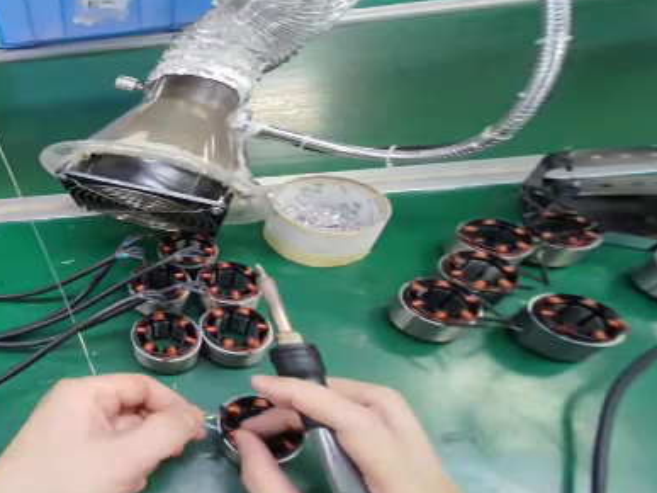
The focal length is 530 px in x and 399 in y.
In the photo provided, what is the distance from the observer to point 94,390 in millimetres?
269

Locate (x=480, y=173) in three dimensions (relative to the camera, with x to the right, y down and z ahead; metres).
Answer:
(0.118, -0.086, 0.569)

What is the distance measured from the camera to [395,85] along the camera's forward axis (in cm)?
181.0

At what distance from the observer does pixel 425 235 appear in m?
0.525

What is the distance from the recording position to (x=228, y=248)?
1.588 feet

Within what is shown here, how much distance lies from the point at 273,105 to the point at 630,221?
2253mm

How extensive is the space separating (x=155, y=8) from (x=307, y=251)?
0.558m

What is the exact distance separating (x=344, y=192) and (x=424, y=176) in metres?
0.090

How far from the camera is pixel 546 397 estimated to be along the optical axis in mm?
449

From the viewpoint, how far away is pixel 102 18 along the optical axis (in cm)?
70.3

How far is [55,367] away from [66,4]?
66.5 centimetres

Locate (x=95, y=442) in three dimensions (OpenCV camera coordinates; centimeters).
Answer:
(-10.2, 12.4, 24.7)

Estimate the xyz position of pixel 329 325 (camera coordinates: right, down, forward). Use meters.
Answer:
(-0.002, 0.074, 0.435)

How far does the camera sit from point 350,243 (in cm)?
46.9

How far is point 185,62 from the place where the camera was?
0.393 metres

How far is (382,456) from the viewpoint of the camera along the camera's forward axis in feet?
0.860
